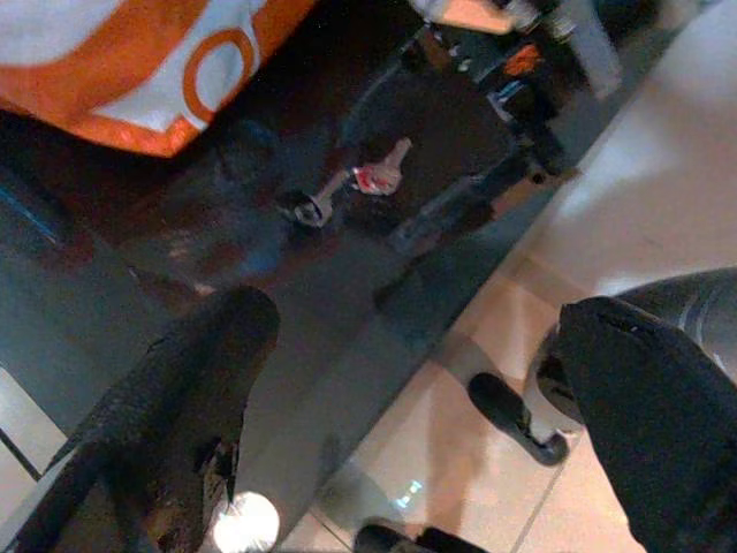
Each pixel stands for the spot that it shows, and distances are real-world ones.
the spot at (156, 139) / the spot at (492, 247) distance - 21.6 cm
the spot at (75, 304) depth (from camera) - 25.6 cm
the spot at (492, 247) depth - 26.7 cm
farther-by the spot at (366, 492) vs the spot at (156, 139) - 45.6 cm
